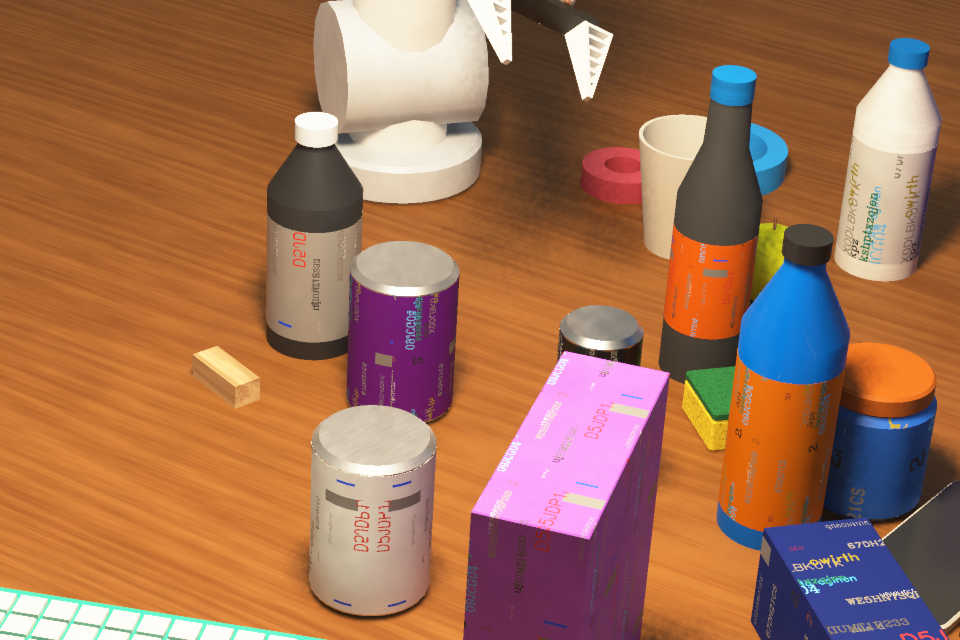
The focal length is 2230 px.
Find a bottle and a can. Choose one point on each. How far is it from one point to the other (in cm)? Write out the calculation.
Bottle: pixel (714, 236), depth ≈ 153.7 cm
Can: pixel (371, 510), depth ≈ 130.1 cm
Difference across the image ≈ 28.2 cm
Depth difference = 153.7 − 130.1 = 23.6 cm
Distance = √(difference across the image² + depth difference²) = √(28.2² + 23.6²) = 36.8 cm
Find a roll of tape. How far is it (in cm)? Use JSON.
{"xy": [613, 175], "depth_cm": 184.5}
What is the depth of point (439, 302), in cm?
148.7
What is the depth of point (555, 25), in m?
1.540
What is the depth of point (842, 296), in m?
1.726
